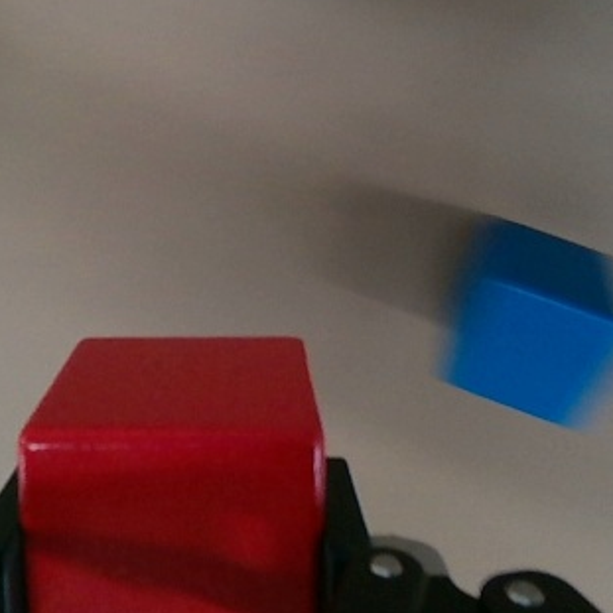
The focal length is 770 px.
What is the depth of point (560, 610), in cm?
10.3
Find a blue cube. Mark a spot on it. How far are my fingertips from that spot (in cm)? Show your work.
Where the fingertips would meet: at (189, 495), depth ~ 16.4 cm
Blue cube: at (535, 318), depth ~ 25.7 cm
Forward = object depth - fingertip depth = 25.7 - 16.4 = 9.3 cm
Right of the fingertips ~ 11.1 cm
Down from the fingertips ~ -2.6 cm
Straight-line distance = sqrt(forward**2 + right**2 + down**2) = sqrt(9.3**2 + 11.1**2 + (-2.6)**2) = 14.7 cm
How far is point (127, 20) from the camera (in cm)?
30.6
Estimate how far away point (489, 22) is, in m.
0.268
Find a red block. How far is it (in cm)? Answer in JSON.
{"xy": [170, 499], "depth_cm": 12.5}
